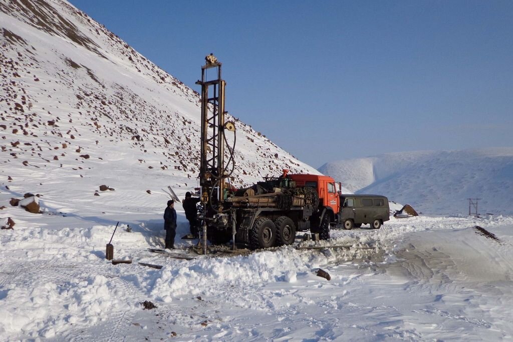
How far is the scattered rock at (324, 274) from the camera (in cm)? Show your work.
Edges: (315, 271), (331, 278)
Physical span: about 36.9 cm
Span in pixels = sqrt((331 - 315)^2 + (278 - 271)^2) = 17 px
Focal length: about 410 px
Depth = focal length * physical span / span in pixels = 410 * 36.9 / 17 = 889.9 cm
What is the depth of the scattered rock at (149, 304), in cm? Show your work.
Edges: (141, 304), (156, 306)
Physical span: about 25.3 cm
Span in pixels = sqrt((156 - 141)^2 + (306 - 304)^2) = 15 px
Depth = focal length * physical span / span in pixels = 410 * 25.3 / 15 = 691.5 cm
